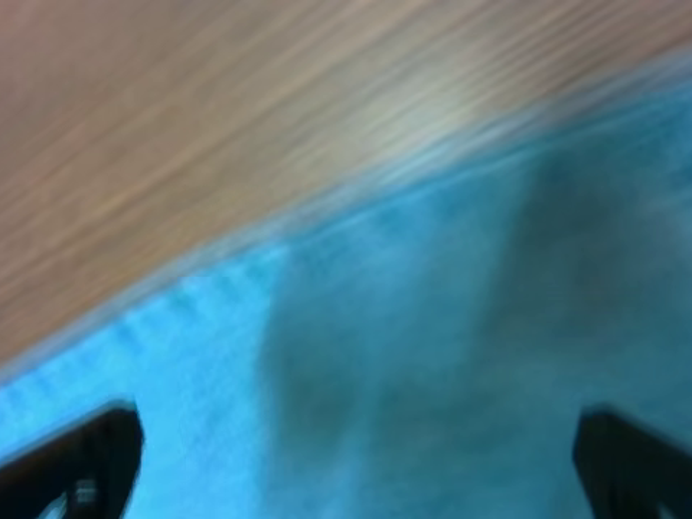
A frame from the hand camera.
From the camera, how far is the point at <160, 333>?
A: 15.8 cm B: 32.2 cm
A

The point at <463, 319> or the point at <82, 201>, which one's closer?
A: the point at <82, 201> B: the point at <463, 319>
B

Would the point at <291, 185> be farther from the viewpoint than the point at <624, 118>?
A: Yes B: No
A

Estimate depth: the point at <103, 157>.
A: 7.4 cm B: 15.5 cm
B

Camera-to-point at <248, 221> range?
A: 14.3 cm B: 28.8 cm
A

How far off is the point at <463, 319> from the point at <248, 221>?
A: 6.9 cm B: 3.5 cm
A

